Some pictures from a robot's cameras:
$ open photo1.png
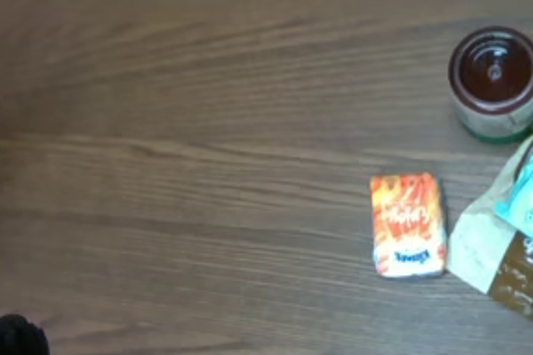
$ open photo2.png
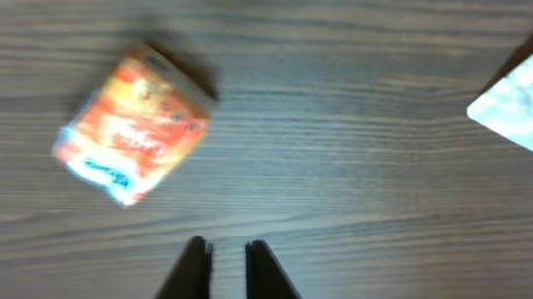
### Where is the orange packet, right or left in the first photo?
Right.

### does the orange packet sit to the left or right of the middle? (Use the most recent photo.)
Left.

